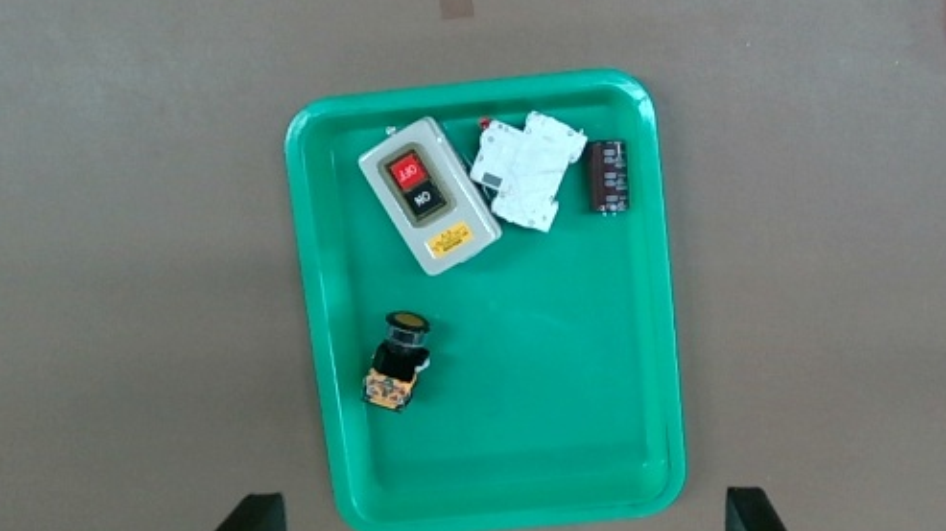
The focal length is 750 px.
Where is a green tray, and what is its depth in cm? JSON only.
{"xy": [515, 426], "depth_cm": 57.3}
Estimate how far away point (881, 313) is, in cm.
56.2
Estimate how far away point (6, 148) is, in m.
0.55
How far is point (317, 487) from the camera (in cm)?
58.2
